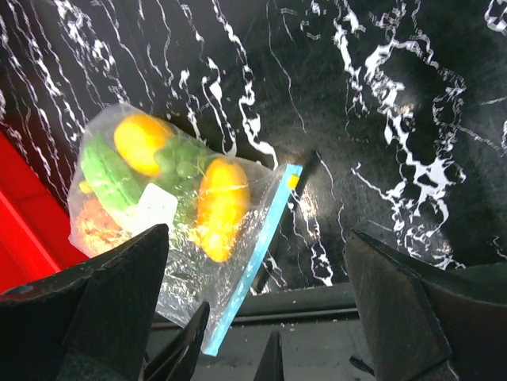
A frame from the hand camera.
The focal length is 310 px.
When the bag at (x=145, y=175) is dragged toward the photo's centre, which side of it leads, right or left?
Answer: right
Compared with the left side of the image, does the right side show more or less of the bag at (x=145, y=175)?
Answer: less
